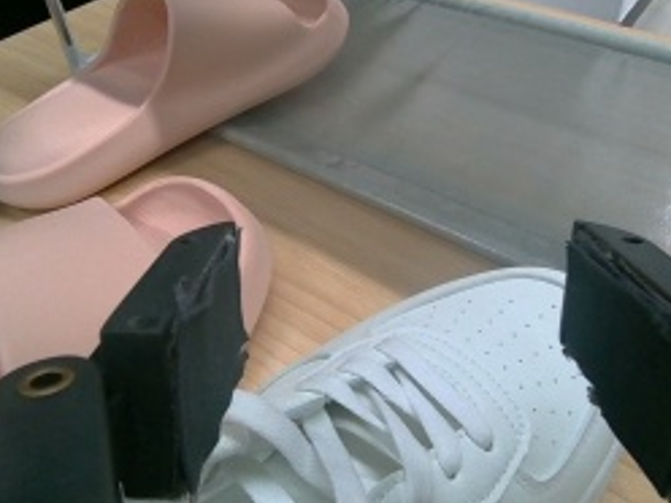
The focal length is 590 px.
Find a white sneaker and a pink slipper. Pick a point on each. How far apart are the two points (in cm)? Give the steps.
White sneaker: at (423, 442), depth ≈ 15.9 cm
Pink slipper: at (217, 47), depth ≈ 34.5 cm
Offset in the image plane ≈ 19.1 cm
Depth offset = 34.5 − 15.9 = 18.6 cm
Total distance = √(offset in the image plane² + depth offset²) = √(19.1² + 18.6²) = 26.7 cm
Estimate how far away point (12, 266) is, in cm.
21.0
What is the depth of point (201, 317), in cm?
7.8
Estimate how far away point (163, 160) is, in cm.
37.6
